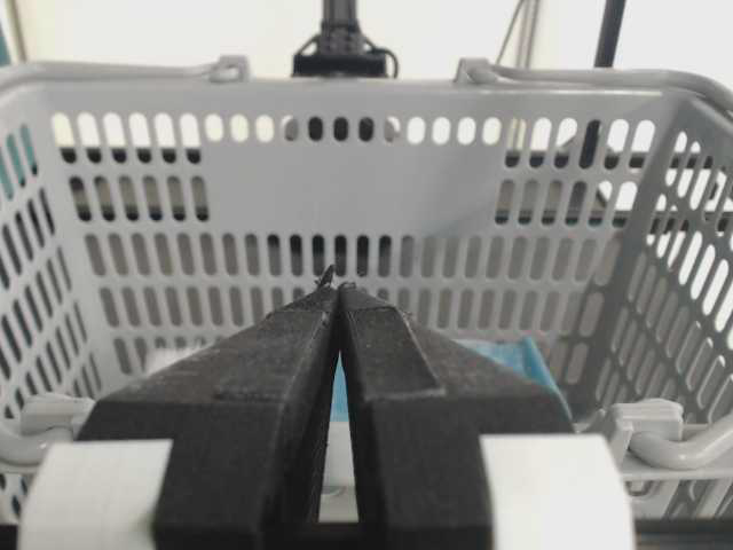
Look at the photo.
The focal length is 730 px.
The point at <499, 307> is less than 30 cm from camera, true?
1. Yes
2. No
2

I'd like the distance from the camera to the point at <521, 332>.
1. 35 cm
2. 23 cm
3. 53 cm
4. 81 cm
3

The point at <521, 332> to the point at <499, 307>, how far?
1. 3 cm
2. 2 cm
1

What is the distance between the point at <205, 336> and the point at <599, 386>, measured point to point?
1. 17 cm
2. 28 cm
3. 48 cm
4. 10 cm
2

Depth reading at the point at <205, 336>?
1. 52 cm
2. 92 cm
1

